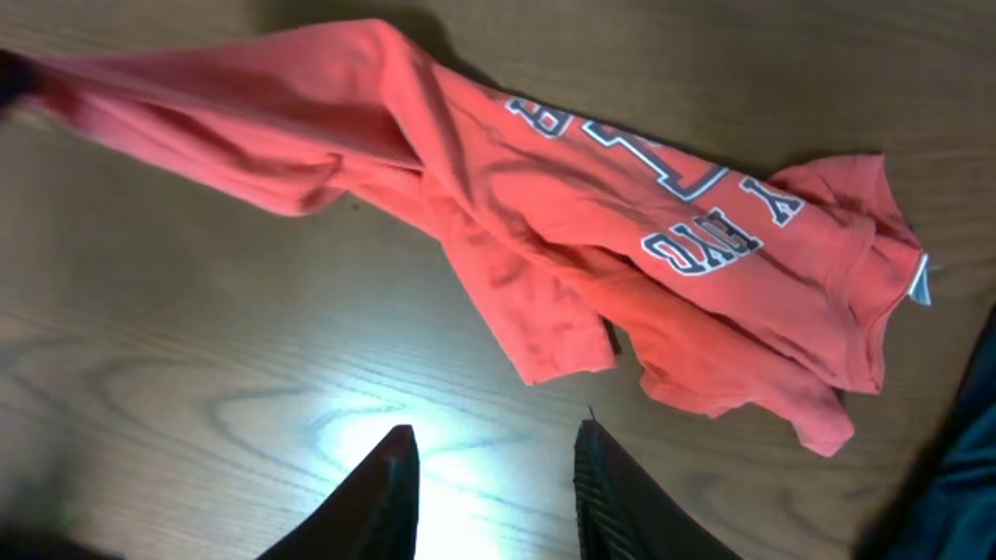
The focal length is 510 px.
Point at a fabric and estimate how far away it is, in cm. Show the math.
Location: (749, 273)
Endpoints: (41, 90), (885, 318)
Size in pixels = √((885 − 41)² + (318 − 90)²) = 874 px
Physical size ≈ 56.1 cm
Depth = focal length × physical size ÷ size in pixels = 510 × 56.1 ÷ 874 = 32.7 cm
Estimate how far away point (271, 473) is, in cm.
44.8
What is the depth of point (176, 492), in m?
0.455
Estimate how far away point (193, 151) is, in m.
0.316
